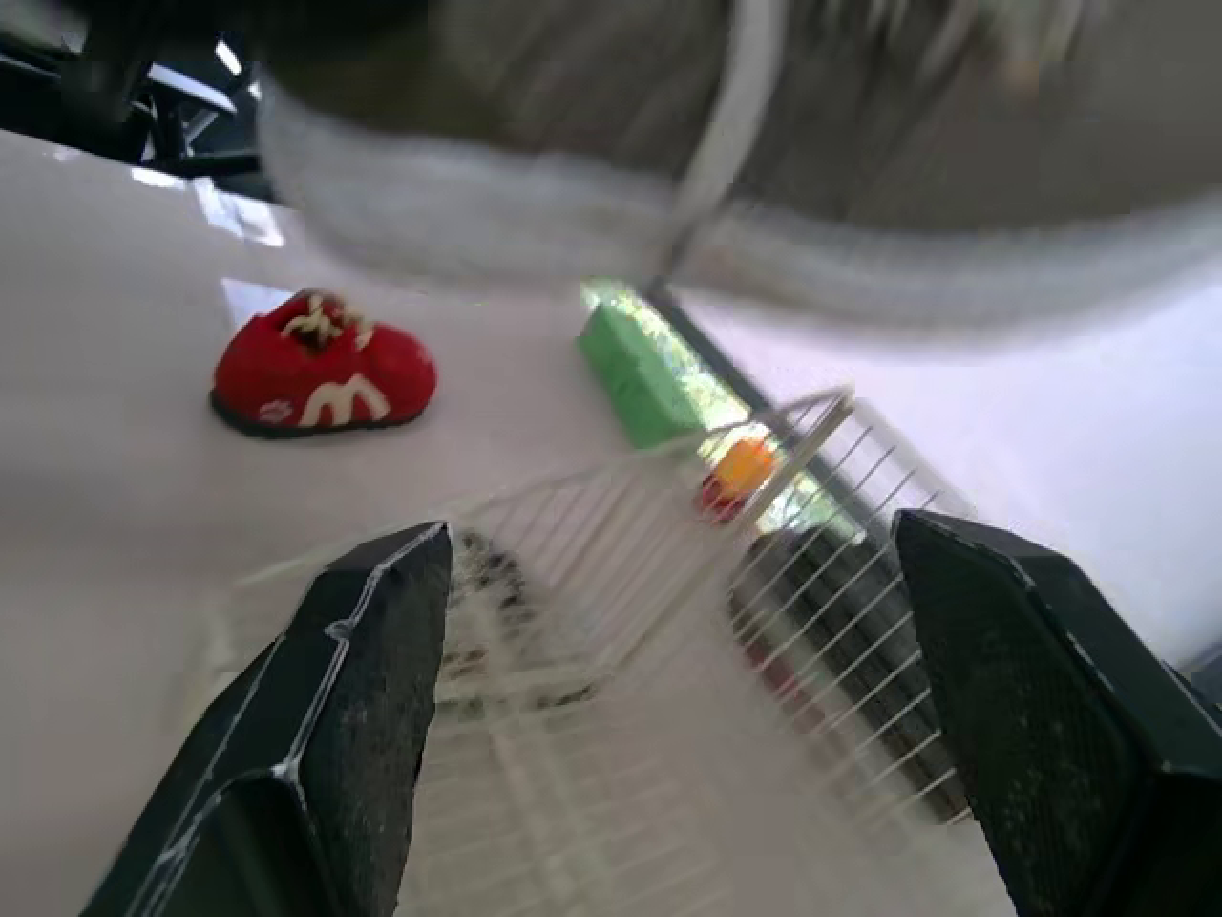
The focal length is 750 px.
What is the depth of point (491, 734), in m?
0.353
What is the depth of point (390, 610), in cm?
8.1
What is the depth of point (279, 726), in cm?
6.2
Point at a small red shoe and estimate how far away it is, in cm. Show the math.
Pixel: (312, 367)
Edges: (218, 363), (432, 363)
Size in the image = 432 − 218 = 214 px
Actual size ≈ 12.6 cm
Distance from the camera = focal length × actual size / size in the image = 750 × 12.6 / 214 = 44.2 cm
